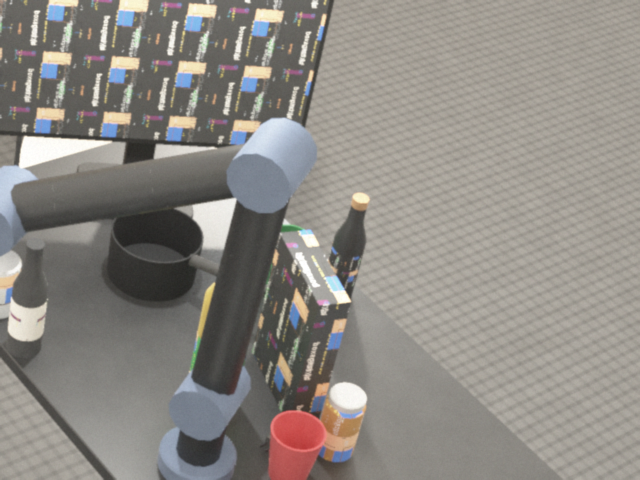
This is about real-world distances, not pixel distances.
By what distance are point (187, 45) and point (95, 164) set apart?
376mm

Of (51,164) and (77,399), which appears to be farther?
(51,164)

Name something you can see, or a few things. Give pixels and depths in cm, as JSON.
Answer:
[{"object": "box", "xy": [300, 324], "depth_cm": 282.1}]

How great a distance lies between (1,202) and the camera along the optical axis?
8.098 ft

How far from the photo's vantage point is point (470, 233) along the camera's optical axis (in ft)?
16.34

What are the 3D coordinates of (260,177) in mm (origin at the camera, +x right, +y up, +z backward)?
(-83, 87, -2366)

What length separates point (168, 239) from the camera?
3.21 metres

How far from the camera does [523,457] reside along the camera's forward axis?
2.96 meters

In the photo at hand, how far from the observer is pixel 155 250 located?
320.5 cm

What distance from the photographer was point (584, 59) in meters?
5.90

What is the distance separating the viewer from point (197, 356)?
2.64 m

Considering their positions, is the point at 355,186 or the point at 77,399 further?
the point at 355,186

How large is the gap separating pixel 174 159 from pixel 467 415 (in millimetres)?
869

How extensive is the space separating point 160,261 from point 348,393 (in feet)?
1.81

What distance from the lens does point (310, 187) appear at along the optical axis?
197.06 inches

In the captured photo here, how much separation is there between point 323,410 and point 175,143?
703 mm

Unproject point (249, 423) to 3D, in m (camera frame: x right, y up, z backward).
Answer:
(-0.121, -0.314, -2.899)

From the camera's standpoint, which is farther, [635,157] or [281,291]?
[635,157]
